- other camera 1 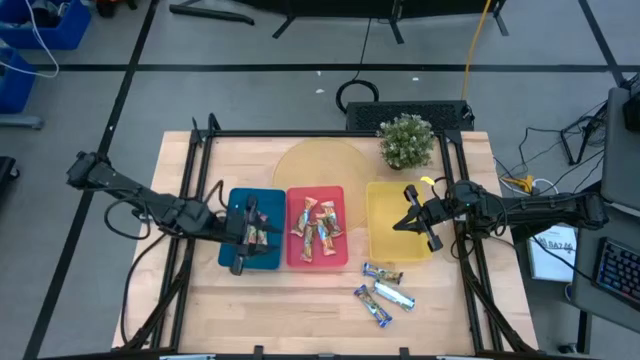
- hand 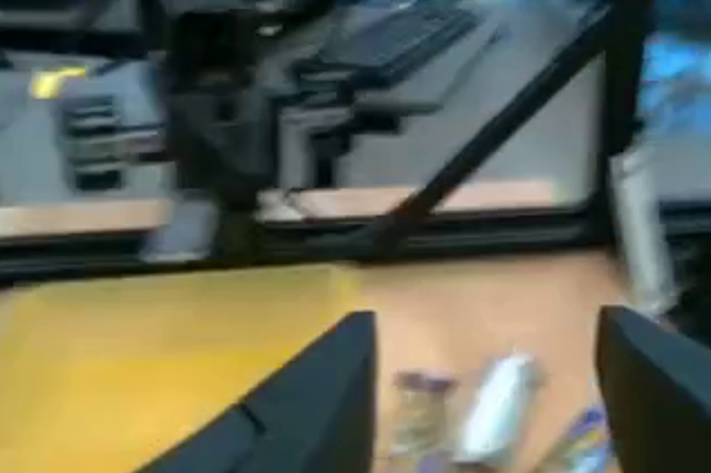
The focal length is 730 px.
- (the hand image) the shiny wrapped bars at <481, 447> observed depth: 47 centimeters
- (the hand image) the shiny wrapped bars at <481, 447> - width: 4 centimeters
